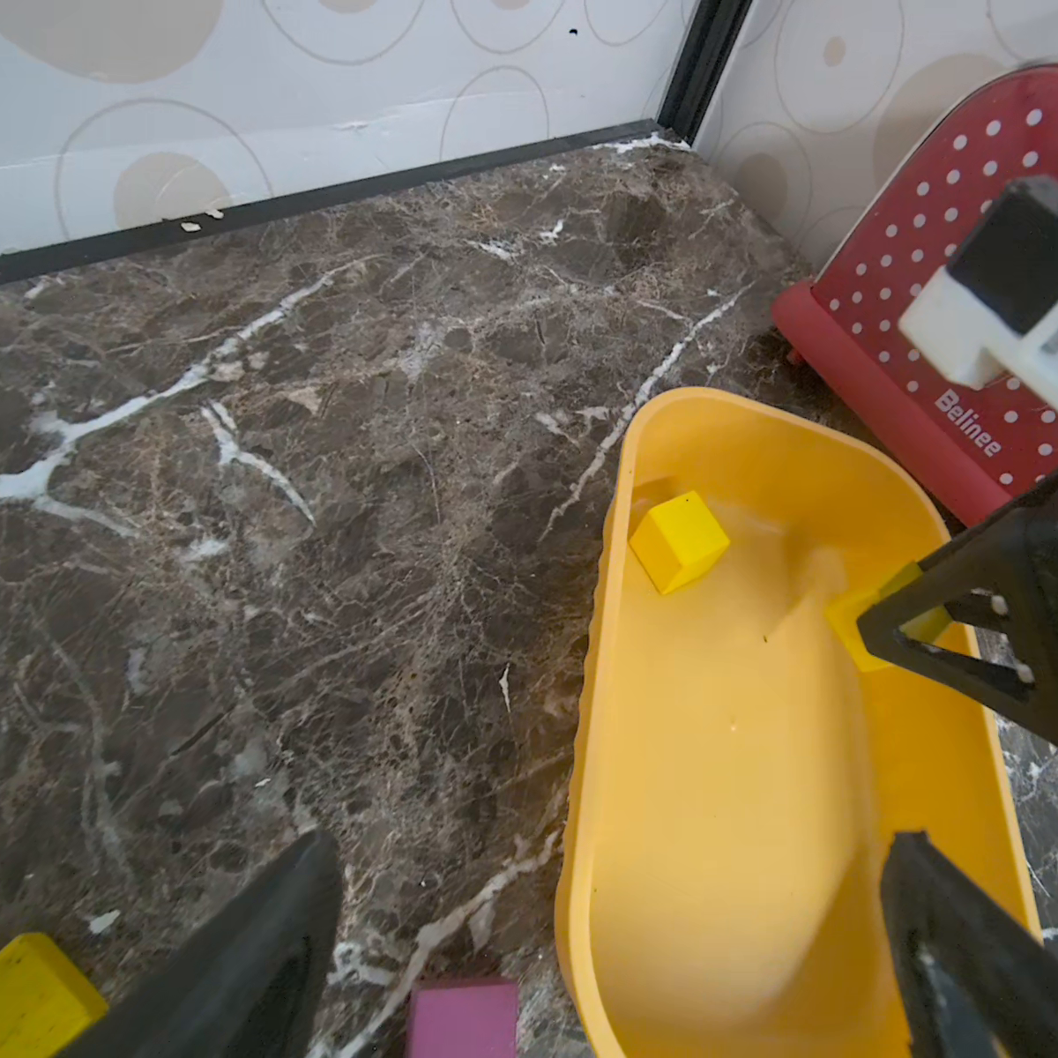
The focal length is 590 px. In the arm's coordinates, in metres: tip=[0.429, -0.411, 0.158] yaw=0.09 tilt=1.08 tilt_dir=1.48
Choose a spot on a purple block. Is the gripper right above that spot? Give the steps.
Purple block: at (462, 1016)
Going straight down, the gripper lands at: (484, 909)
Offset right in the image ≈ -0.007 m
Offset up in the image ≈ -0.025 m
Image right, in the arm's axes = (cos(yaw), sin(yaw)) = (cos(0.09), sin(0.09)) = (0.996, 0.090)
Image up, in the arm's axes = (-sin(yaw), cos(yaw)) = (-0.090, 0.996)
Move = offset right × image right + offset up × image up = -0.007 × (0.996, 0.090) + (-0.025) × (-0.090, 0.996) = (-0.005, -0.026) m
Target = tip + move = (0.429, -0.411) + (-0.005, -0.026) = (0.424, -0.437) m
Length of the move = √((-0.005)² + (-0.026)²) = 0.026 m
Lined up (within 0.02 m)? 0.026 ≥ 0.02, so no
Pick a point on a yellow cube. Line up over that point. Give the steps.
Yellow cube: at (680, 541)
Going straight down, the gripper lands at: (484, 909)
Offset right in the image ≈ 0.068 m
Offset up in the image ≈ 0.133 m
Image right, in the arm's axes = (cos(yaw), sin(yaw)) = (cos(0.09), sin(0.09)) = (0.996, 0.090)
Image up, in the arm's axes = (-sin(yaw), cos(yaw)) = (-0.090, 0.996)
Move = offset right × image right + offset up × image up = 0.068 × (0.996, 0.090) + 0.133 × (-0.090, 0.996) = (0.056, 0.139) m
Target = tip + move = (0.429, -0.411) + (0.056, 0.139) = (0.485, -0.272) m
Length of the move = √(0.056² + 0.139²) = 0.150 m
Lined up to begin with (within 0.02 m)? 0.150 ≥ 0.02, so no
